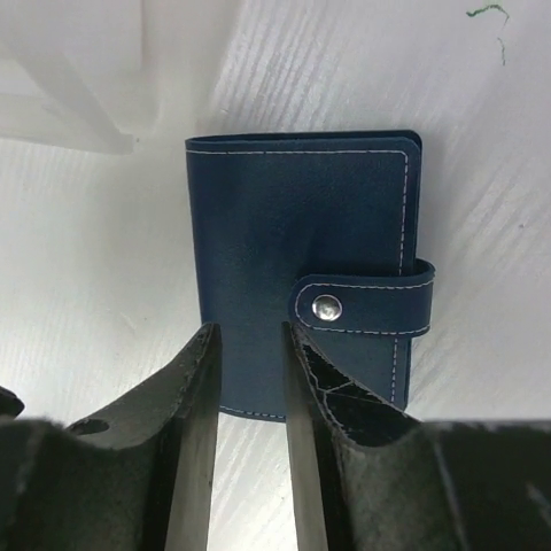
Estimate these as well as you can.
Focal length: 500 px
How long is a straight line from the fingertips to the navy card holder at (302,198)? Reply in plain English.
The navy card holder lies roughly 4.4 centimetres from the fingertips.
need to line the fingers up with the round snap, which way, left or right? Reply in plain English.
With respect to the fingers, the round snap is located on the right.
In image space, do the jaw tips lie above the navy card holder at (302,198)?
No.
